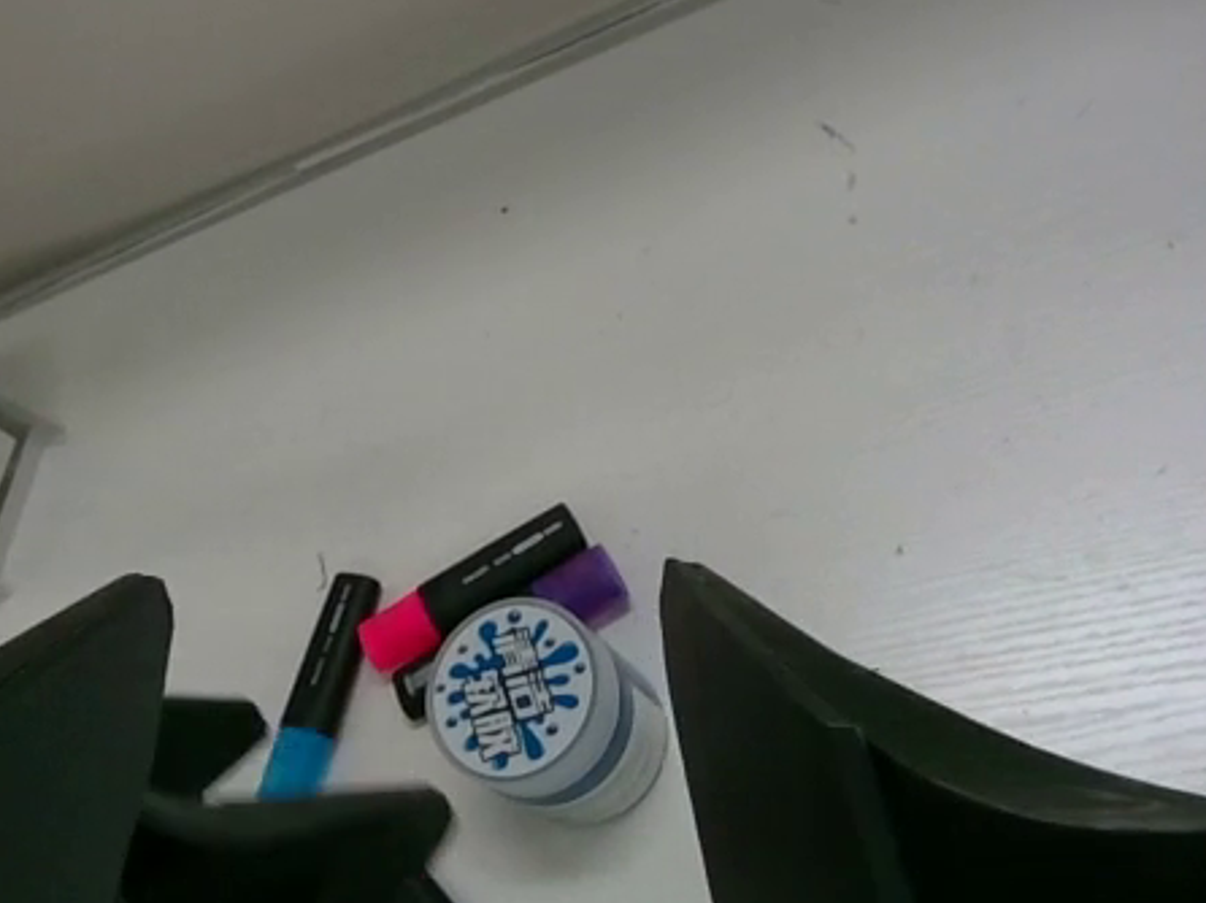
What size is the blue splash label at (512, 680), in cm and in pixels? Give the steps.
True span ≈ 5.9 cm
Opposite edges: (512, 601), (512, 777)
Span in pixels = 777 − 601 = 176 px
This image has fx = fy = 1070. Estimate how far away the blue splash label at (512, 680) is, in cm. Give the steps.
Distance = focal length × true span ÷ span in pixels = 1070 × 5.9 ÷ 176 = 35.9 cm
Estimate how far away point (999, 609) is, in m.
0.360
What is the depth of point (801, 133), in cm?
49.1
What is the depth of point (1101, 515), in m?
0.358
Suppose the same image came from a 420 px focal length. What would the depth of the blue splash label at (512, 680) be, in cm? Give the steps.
Distance = focal length × true span ÷ span in pixels = 420 × 5.9 ÷ 176 = 14.1 cm
